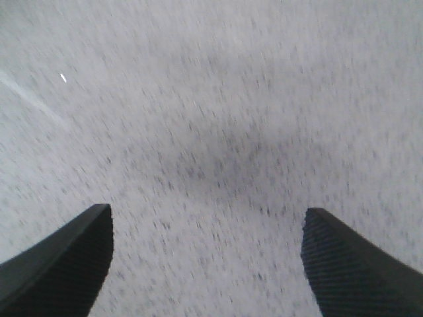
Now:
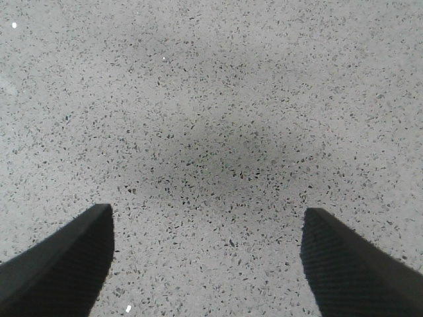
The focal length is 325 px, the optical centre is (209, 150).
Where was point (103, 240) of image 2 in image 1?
on the gripper
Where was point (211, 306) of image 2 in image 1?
out of view
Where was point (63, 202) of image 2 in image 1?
hidden
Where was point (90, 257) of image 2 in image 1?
on the gripper
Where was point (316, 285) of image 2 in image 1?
on the gripper
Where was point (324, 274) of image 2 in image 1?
on the gripper
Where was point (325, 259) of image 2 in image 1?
on the gripper
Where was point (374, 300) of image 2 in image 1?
on the gripper
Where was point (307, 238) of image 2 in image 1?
on the gripper
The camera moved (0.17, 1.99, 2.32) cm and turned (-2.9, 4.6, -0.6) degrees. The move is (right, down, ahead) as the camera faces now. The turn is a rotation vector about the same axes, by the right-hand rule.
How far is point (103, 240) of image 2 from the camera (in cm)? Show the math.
Match in image 1: it moves with the camera, so can't triangulate
Depth by eye ≈ 10.6 cm
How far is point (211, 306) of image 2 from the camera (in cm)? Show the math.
Match in image 1: out of view, so can't triangulate
Depth by eye ≈ 22.2 cm
